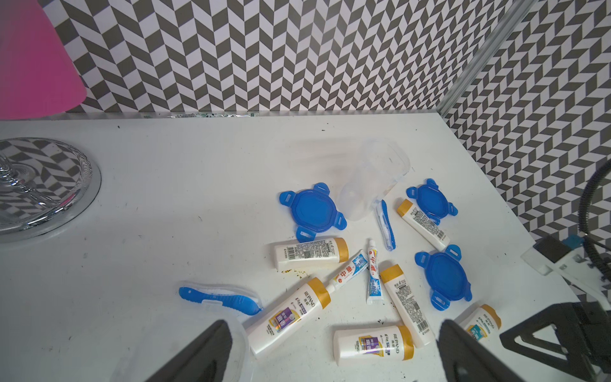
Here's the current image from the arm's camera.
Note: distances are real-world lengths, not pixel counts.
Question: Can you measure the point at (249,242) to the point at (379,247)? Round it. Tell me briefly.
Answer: approx 24 cm

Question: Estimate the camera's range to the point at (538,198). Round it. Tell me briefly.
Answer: 58 cm.

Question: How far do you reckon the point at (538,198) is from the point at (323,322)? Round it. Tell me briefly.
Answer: Around 67 cm.

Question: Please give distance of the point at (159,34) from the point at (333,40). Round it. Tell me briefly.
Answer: Roughly 31 cm.

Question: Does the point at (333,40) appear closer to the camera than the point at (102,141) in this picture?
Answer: nope

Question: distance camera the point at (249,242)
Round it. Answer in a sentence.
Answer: It's about 35 cm away.

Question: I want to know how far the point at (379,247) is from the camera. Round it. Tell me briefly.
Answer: Roughly 41 cm from the viewpoint.

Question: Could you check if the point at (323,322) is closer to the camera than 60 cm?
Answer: yep

